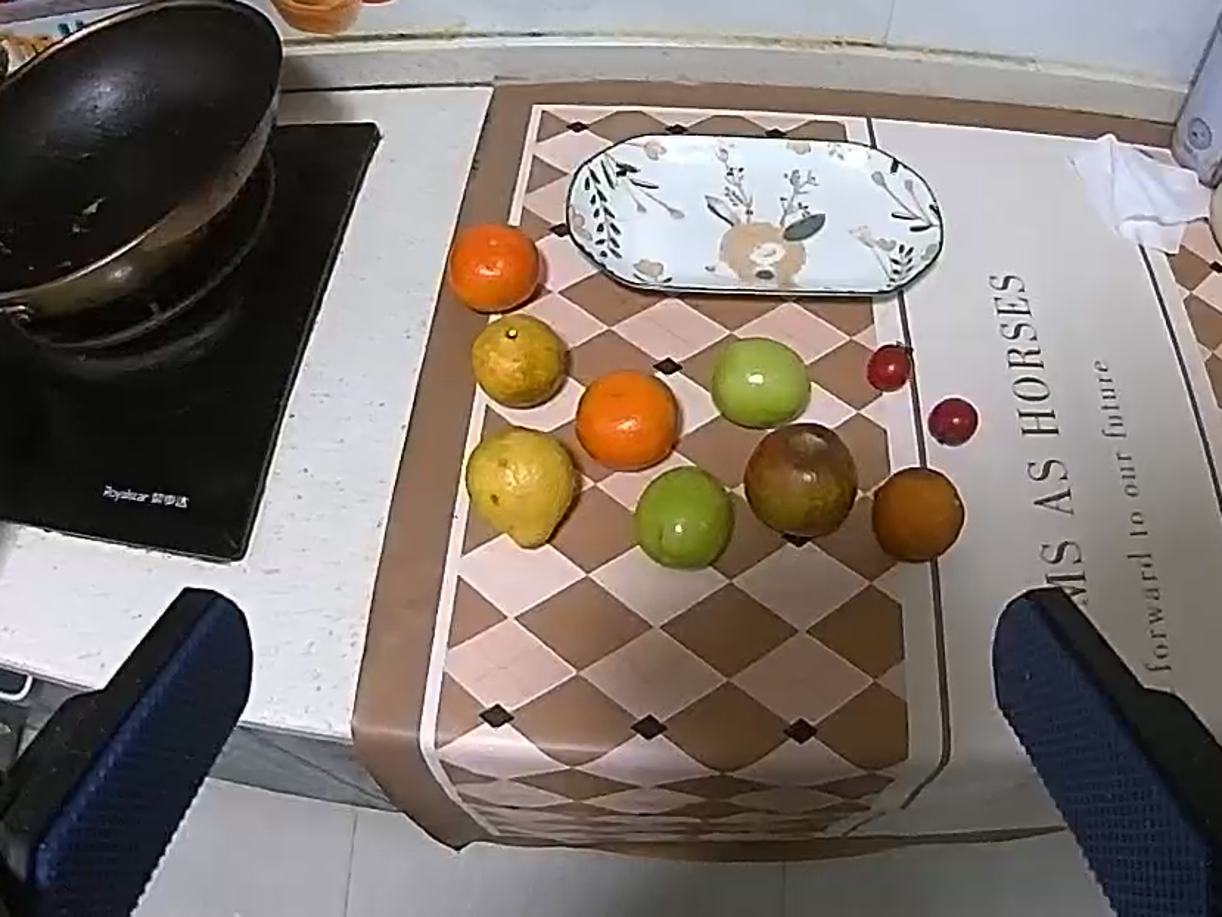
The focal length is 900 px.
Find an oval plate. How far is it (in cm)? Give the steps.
Pixel: (674, 215)
Opposite edges: (567, 210), (940, 221)
Size in pixels = √((940 − 567)² + (221 − 210)²) = 373 px
Actual size ≈ 27.5 cm
Depth = focal length × actual size / size in pixels = 900 × 27.5 / 373 = 66.4 cm
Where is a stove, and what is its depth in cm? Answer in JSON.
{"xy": [126, 422], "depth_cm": 56.4}
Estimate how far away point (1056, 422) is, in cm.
55.5
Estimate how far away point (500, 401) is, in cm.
55.9
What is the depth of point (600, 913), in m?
1.003
